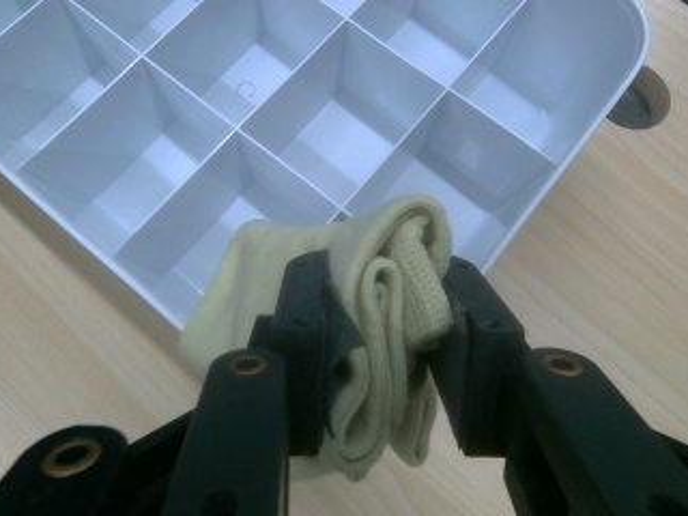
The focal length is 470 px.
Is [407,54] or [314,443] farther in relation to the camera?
[407,54]

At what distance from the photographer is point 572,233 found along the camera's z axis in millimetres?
266

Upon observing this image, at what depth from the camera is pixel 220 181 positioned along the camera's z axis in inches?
9.26

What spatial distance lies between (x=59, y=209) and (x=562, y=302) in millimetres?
250

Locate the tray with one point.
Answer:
(568, 162)

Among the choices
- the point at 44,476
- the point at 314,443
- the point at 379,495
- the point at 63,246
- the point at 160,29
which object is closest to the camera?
the point at 44,476

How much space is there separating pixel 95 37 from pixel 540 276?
0.900 ft

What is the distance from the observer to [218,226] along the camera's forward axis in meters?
0.258

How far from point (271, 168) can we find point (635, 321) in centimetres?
20.9

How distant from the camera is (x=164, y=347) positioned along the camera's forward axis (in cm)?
24.3

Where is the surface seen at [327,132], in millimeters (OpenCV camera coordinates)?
(-10, -74, 275)

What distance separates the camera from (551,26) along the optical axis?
0.248 meters

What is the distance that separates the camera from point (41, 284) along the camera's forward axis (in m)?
0.249

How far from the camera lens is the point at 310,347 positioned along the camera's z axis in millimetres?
75

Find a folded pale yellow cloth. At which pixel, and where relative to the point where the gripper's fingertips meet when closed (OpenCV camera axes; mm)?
(383, 323), offset (2, 6, -22)

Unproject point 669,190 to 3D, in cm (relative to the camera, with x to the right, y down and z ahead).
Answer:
(18.9, -3.9, 27.5)

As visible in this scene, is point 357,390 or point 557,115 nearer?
point 357,390

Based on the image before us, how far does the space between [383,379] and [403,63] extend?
184 millimetres

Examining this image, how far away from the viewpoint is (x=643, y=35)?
8.15 inches
